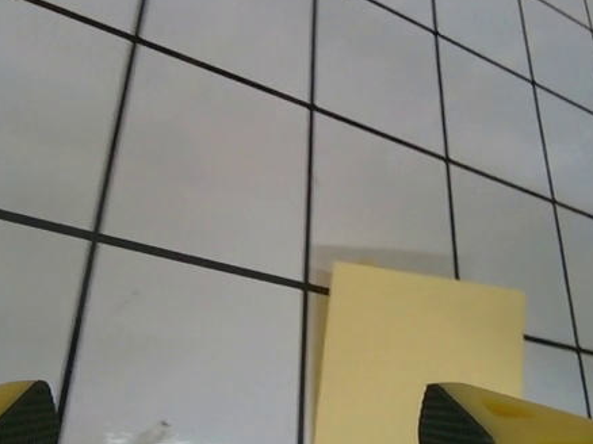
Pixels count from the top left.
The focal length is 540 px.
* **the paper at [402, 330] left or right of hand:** right
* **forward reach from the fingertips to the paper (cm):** 13.7
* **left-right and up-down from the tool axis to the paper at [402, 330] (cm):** 8.1 right, 9.4 down
